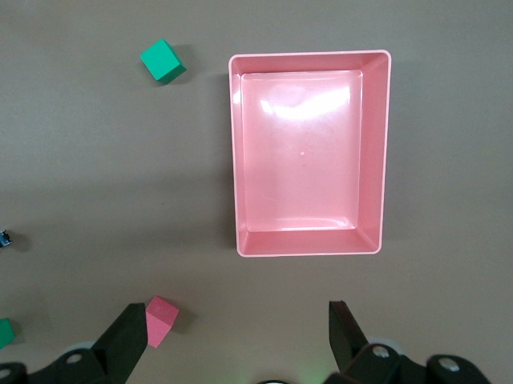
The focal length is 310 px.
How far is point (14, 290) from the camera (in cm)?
65.0
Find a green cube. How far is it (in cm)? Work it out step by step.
Location: (161, 60)
Opposite edges: (150, 71), (175, 53)
Size in pixels = √((175 − 150)² + (71 − 53)²) = 31 px
Real size ≈ 5.0 cm
Distance = focal length × real size ÷ size in pixels = 310 × 5.0 ÷ 31 = 50.0 cm
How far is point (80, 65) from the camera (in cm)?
55.3
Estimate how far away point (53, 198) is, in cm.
60.7
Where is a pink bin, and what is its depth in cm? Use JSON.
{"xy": [310, 111], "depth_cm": 56.5}
